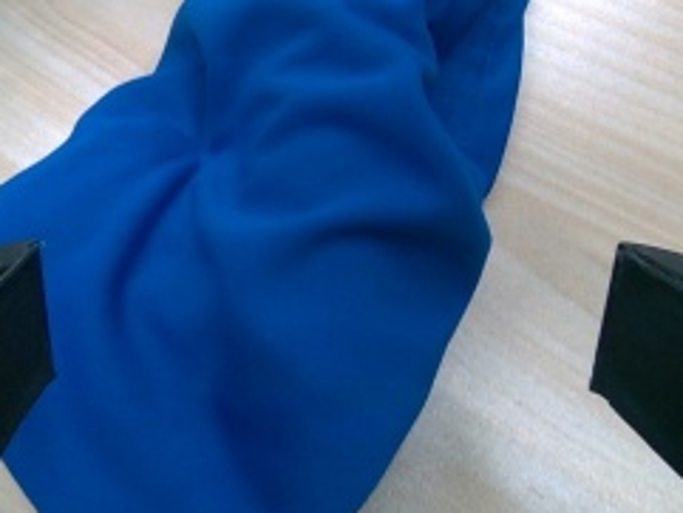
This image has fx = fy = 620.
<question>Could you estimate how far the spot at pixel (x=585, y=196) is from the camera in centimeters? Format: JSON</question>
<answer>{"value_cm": 17}</answer>
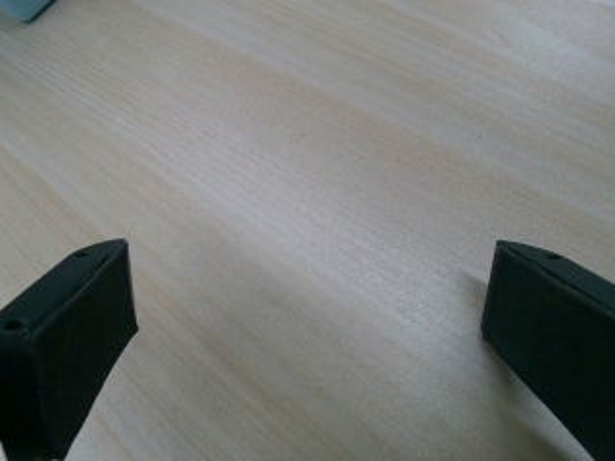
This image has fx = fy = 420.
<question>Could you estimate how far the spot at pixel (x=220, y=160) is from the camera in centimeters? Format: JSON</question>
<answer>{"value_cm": 13}</answer>
